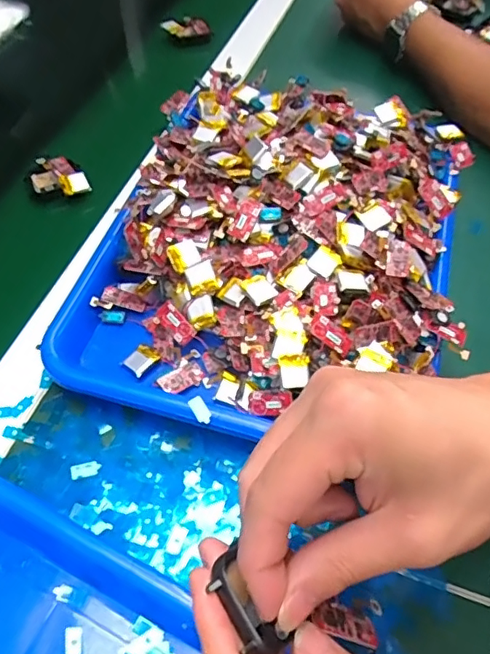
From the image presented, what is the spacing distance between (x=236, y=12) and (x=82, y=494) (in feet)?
5.02

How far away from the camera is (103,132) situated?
144.2 centimetres

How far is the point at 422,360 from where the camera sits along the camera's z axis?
0.33 meters

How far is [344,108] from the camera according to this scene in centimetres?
42.3

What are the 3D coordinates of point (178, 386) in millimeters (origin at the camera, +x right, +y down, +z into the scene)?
(-43, 38, 348)

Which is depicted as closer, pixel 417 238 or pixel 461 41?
pixel 417 238

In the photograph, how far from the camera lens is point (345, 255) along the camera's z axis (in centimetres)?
35.0

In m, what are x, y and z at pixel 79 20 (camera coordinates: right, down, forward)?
(-0.370, -0.687, 1.202)

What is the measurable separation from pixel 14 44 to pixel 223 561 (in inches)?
55.07

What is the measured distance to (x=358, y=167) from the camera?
399mm

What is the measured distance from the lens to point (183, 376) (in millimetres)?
354

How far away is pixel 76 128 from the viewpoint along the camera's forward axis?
1.44 metres

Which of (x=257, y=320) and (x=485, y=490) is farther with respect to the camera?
(x=257, y=320)

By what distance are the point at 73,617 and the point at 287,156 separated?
1.082 feet

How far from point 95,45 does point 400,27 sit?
0.93 meters

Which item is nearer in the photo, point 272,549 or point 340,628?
point 272,549

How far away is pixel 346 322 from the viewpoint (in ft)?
1.12

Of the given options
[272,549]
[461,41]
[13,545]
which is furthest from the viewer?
[461,41]

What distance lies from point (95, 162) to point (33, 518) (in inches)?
54.59

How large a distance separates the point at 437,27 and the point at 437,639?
0.53 metres

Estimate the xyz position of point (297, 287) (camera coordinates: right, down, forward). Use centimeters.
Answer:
(3.4, -2.6, 34.7)

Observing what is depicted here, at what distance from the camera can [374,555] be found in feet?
0.61

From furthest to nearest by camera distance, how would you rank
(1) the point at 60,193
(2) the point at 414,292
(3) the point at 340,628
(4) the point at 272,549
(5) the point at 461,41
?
(5) the point at 461,41 > (1) the point at 60,193 > (2) the point at 414,292 > (3) the point at 340,628 > (4) the point at 272,549
